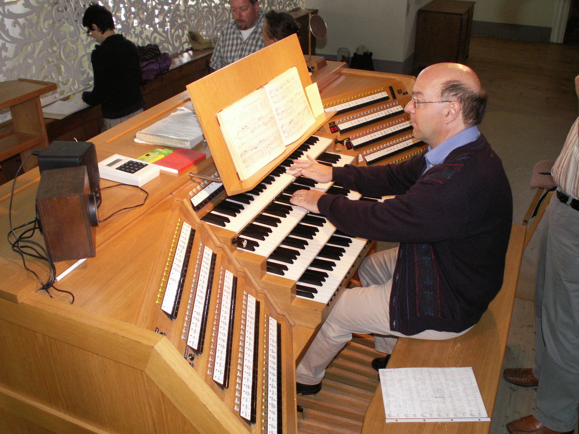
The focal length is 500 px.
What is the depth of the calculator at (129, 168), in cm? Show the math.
Opposite edges: (98, 163), (155, 177)
Real span ≈ 28.0 cm
Span in the image = √((155 - 98)² + (177 - 163)²) = 59 px
Depth = focal length · real span / span in the image = 500 · 28.0 / 59 = 237.3 cm
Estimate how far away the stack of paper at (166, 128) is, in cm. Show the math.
Opposite edges: (138, 143), (193, 111)
Real span ≈ 34.1 cm
Span in the image = √((193 - 138)² + (143 - 111)²) = 64 px
Depth = focal length · real span / span in the image = 500 · 34.1 / 64 = 266.4 cm
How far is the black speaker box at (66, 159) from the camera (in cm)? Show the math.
Opposite edges: (36, 151), (99, 206)
Real span ≈ 33.2 cm
Span in the image = √((99 - 36)² + (206 - 151)²) = 84 px
Depth = focal length · real span / span in the image = 500 · 33.2 / 84 = 197.6 cm
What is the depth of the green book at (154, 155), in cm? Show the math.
Opposite edges: (136, 158), (173, 150)
Real span ≈ 19.0 cm
Span in the image = √((173 - 136)² + (158 - 150)²) = 38 px
Depth = focal length · real span / span in the image = 500 · 19.0 / 38 = 250.0 cm
